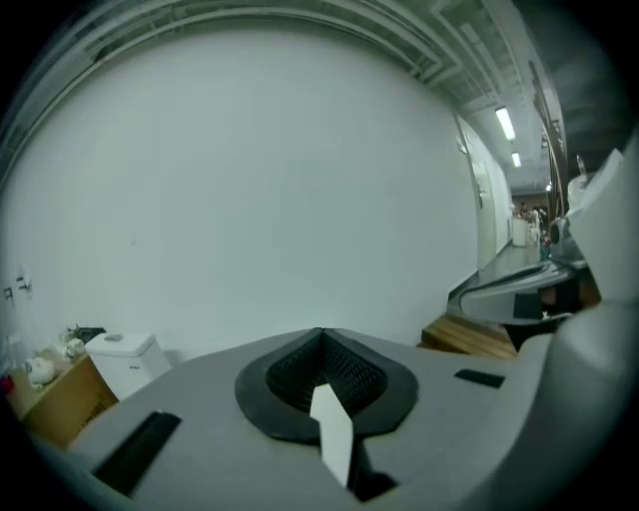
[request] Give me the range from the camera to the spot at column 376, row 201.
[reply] 712 millimetres
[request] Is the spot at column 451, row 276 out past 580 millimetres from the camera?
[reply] yes
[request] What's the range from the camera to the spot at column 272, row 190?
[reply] 538 millimetres
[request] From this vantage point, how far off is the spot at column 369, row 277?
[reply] 737 millimetres
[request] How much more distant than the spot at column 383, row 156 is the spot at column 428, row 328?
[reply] 223 millimetres
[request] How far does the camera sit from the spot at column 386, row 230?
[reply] 748 millimetres
